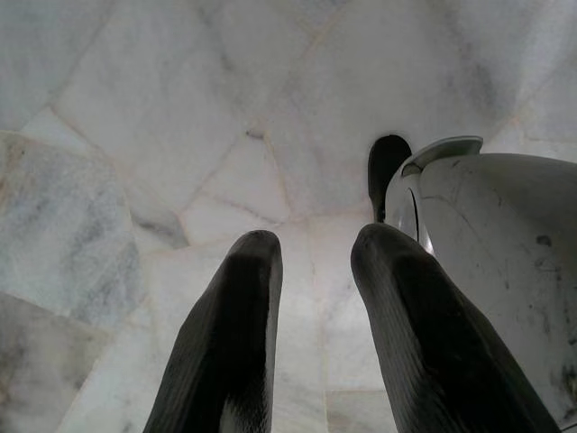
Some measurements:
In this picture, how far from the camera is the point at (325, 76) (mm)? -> About 607 mm.
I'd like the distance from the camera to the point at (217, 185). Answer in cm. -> About 66.2 cm.
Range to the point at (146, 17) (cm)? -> About 63.1 cm.
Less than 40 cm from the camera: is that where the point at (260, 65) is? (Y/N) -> N.
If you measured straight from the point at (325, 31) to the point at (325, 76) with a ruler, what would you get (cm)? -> About 7.0 cm.
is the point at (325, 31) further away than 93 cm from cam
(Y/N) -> N.
